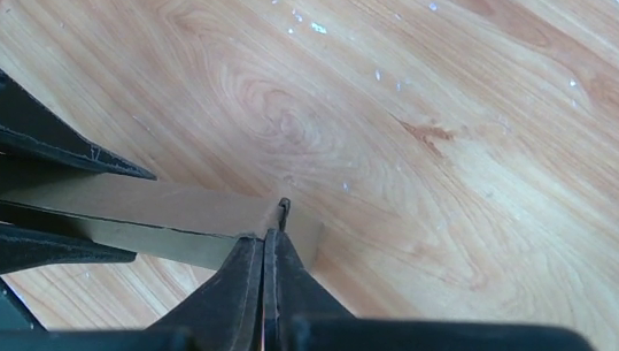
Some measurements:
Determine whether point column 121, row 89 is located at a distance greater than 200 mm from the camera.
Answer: Yes.
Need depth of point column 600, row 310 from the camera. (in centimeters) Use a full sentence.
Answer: Point column 600, row 310 has a depth from the camera of 21.1 cm.
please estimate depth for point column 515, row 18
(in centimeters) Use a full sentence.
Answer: Along the camera's viewing axis, point column 515, row 18 is 23.0 cm out.
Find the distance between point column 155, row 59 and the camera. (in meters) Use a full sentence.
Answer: From where the picture was taken, point column 155, row 59 is about 0.255 m away.
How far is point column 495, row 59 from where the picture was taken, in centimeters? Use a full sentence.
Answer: The camera sees point column 495, row 59 at a depth of 22.9 cm.
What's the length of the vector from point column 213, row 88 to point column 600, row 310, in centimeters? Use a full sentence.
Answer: Point column 600, row 310 lies at a distance from point column 213, row 88 of about 19.9 cm.
